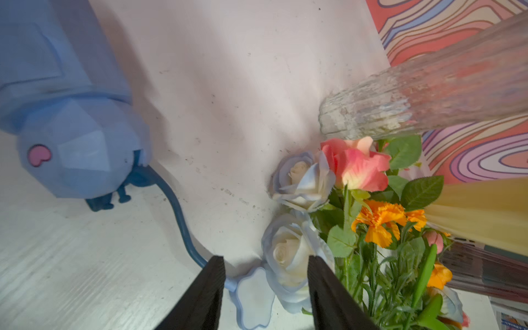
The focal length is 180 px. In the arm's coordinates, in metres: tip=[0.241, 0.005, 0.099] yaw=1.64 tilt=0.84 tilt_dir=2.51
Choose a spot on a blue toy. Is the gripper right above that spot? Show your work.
Blue toy: at (77, 160)
Where the gripper would land: (207, 234)
Offset right in the image ~ -0.080 m
Offset up in the image ~ 0.050 m
Image right, in the arm's axes = (cos(yaw), sin(yaw)) = (cos(1.64), sin(1.64)) = (-0.069, 0.998)
Image up, in the arm's axes = (-sin(yaw), cos(yaw)) = (-0.998, -0.069)
Move = offset right * image right + offset up * image up = -0.080 * (-0.069, 0.998) + 0.050 * (-0.998, -0.069) = (-0.044, -0.083) m
New position = tip + move = (0.241, 0.005) + (-0.044, -0.083) = (0.197, -0.078) m
Length of the move = sqrt((-0.044)**2 + (-0.083)**2) = 0.094 m
Lined up (within 0.02 m)? 0.094 >= 0.02, so no
